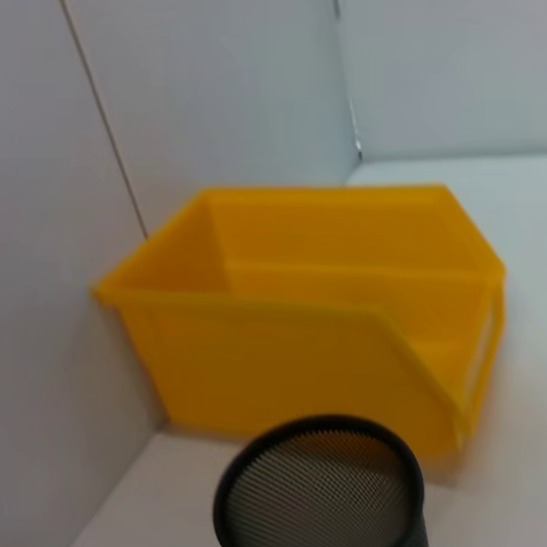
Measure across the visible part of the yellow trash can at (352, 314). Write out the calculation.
Real size ≈ 24.6 cm
Opposite edges: (108, 274), (501, 339)
Size in the image = √((501 − 108)² + (339 − 274)²) = 398 px
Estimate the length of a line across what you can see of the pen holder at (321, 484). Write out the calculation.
Real size ≈ 8.1 cm
Opposite edges: (220, 480), (422, 480)
Size in the image = 422 − 220 = 202 px
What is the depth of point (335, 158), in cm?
75.5
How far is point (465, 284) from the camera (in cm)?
45.2
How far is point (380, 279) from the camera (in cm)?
47.7
